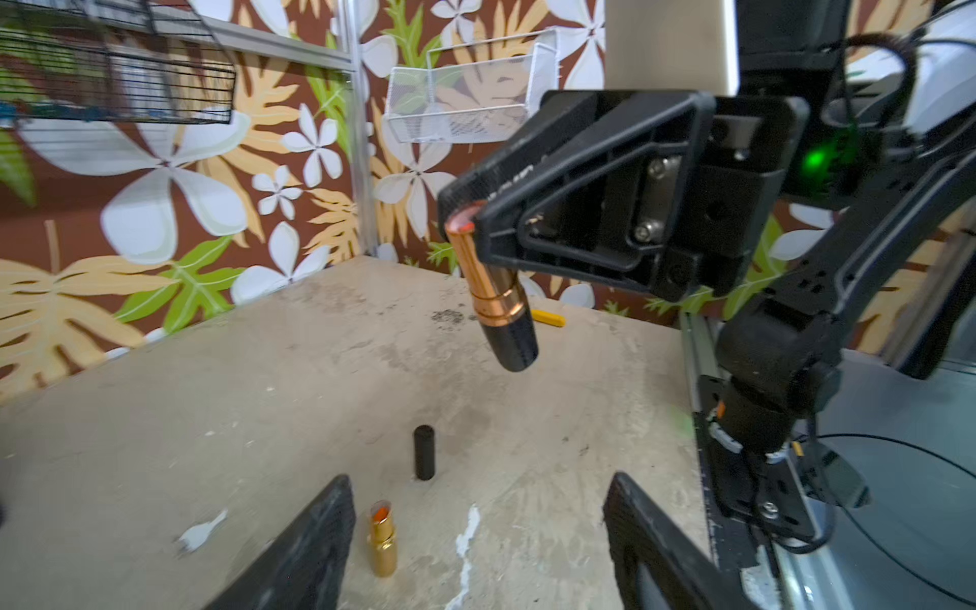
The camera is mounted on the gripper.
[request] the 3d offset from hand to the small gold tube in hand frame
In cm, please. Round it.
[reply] Left: 7cm, down: 16cm and forward: 8cm
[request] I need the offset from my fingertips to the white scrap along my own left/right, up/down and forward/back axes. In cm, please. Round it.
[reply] Left: 23cm, down: 19cm and forward: 10cm
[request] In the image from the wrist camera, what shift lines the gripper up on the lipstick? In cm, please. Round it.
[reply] Right: 0cm and up: 4cm
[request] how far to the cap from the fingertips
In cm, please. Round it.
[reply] 24cm
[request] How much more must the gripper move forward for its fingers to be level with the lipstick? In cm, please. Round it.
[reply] 4cm
